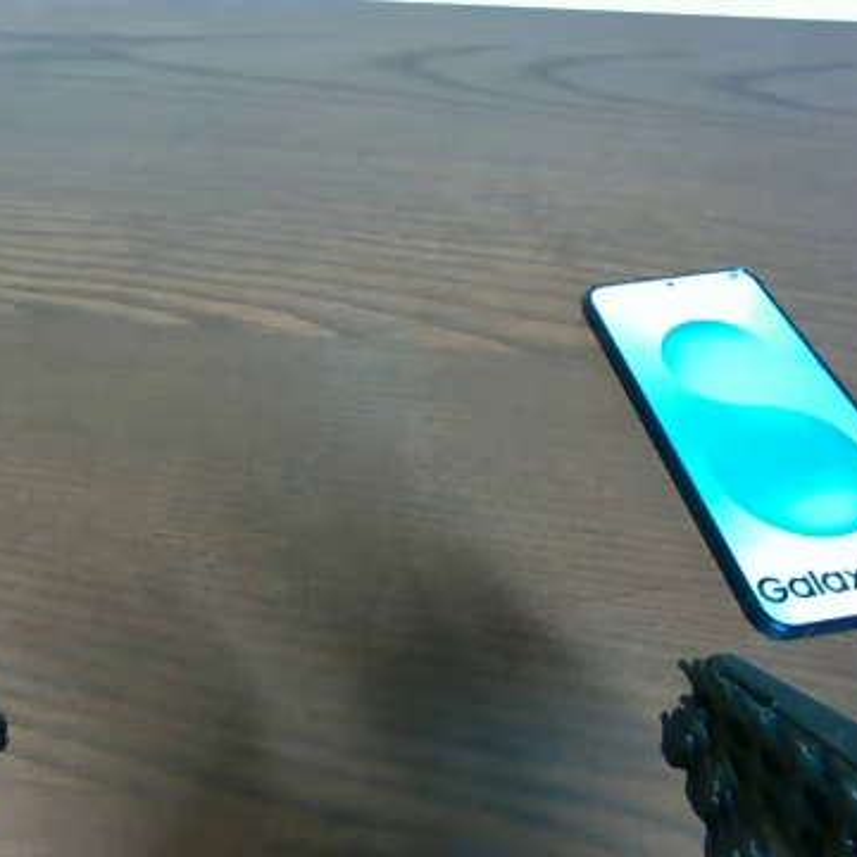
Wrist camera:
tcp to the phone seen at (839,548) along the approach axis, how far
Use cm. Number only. 12.8
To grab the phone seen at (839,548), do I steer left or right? right
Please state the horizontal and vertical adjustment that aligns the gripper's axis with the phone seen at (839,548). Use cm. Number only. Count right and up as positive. [16.1, -6.6]
